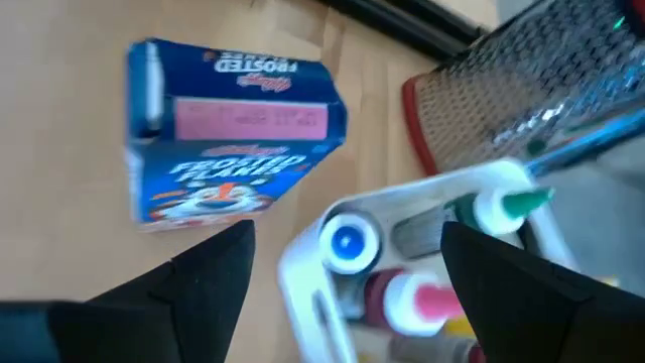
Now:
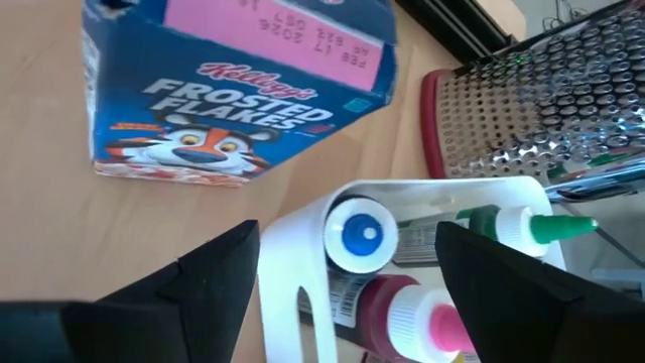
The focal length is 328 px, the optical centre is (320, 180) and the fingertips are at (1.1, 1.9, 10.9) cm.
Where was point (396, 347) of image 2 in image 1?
[394, 324]
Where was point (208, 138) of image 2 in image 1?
[220, 191]
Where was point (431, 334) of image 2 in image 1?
[417, 308]
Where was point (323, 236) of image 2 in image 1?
[320, 249]
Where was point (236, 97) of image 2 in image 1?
[232, 162]
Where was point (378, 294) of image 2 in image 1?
[375, 287]
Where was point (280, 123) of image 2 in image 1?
[269, 170]
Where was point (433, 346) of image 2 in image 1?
[421, 318]
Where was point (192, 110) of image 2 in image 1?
[204, 176]
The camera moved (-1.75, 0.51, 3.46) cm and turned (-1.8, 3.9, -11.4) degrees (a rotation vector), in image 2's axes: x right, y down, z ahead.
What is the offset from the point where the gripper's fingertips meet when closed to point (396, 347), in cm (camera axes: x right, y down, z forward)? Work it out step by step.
Same point in image 1: (394, 324)
Lens distortion: small
With the camera's turn undone = (394, 324) rotated by (1.8, -3.9, 11.4) degrees = (342, 320)
Shift in x = 342 − 396 = -54 px
Pixels from centre = 342 − 320 = 22 px
Depth = (focal length × move right − pixels from centre × move ahead) ÷ shift = (328 × (-1.75) − 22 × 3.46) ÷ (-54) = (-574 − 76.12) ÷ (-54) = -650.12 ÷ (-54) = 12.0 cm
Right of the camera = (x − centre x) × depth ÷ focal length = (396 − 320) × 12.0 ÷ 328 = 2.8 cm
Down from the camera = (y − centre y) × depth ÷ focal length = (347 − 180) × 12.0 ÷ 328 = 6.1 cm
From the fingertips = (right, down, depth) − fingertips = (2.8, 6.1, 12.0) − (1.1, 1.9, 10.9) = (1.7, 4.2, 1.1) cm
Would closing now pinch that exact spot? no
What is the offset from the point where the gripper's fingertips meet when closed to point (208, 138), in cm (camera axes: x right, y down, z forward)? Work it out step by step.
Same point in image 1: (220, 191)
Lens distortion: small
With the camera's turn undone = (220, 191) rotated by (1.8, -3.9, 11.4) degrees = (196, 158)
Shift in y = 158 − 138 = 20 px
Pixels from centre = 158 − 180 = -22 px
Depth = (focal length × move down − pixels from centre × move ahead) ÷ shift = (328 × 0.51 − (-22) × 3.46) ÷ 20 = (167.28 − (-76.12)) ÷ 20 = 243.4 ÷ 20 = 12.2 cm
Right of the camera = (x − centre x) × depth ÷ focal length = (208 − 320) × 12.2 ÷ 328 = -4.2 cm
Down from the camera = (y − centre y) × depth ÷ focal length = (138 − 180) × 12.2 ÷ 328 = -1.6 cm
From the fingertips = (right, down, depth) − fingertips = (-4.2, -1.6, 12.2) − (1.1, 1.9, 10.9) = (-5.3, -3.5, 1.3) cm
Would closing now pinch that exact spot? no
